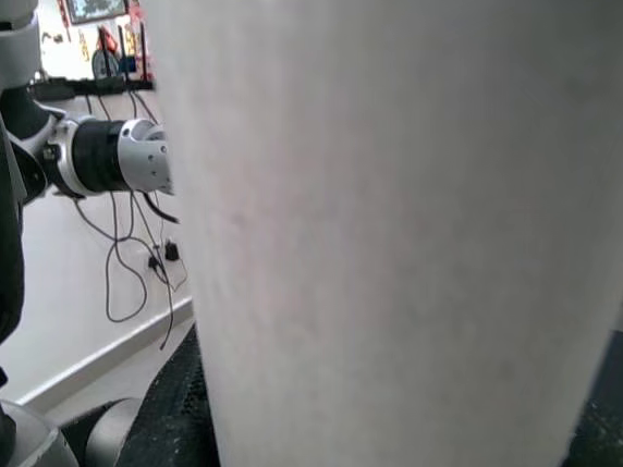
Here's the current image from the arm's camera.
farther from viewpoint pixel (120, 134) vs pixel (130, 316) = pixel (130, 316)
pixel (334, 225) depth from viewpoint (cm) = 5.8
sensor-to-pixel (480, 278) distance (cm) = 5.7
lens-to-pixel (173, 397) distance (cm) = 6.9
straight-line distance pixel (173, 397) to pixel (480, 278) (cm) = 5.0
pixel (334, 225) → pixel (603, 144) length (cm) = 3.5
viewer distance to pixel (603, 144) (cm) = 5.6
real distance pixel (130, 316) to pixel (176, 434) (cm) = 136.6
